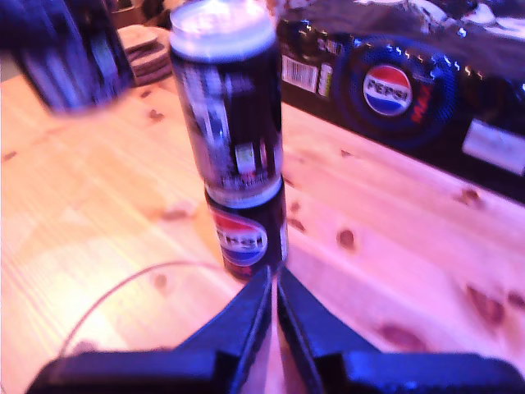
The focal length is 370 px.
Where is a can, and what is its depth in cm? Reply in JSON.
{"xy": [225, 55], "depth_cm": 19.4}
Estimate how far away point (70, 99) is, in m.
0.22
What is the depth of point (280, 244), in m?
0.32
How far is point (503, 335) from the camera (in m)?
0.29
